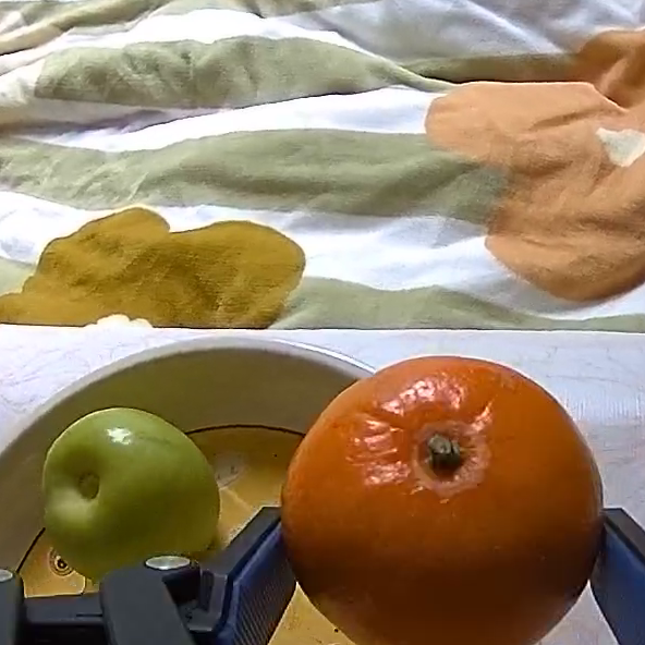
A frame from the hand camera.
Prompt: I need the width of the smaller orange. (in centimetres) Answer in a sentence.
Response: Edge to edge, the smaller orange spans 4.9 cm.

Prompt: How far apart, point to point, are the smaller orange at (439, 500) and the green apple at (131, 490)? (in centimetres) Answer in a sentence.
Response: From the smaller orange at (439, 500) to the green apple at (131, 490) it is 12.5 cm.

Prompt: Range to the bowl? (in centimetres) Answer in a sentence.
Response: The bowl sits 25.7 cm from the camera.

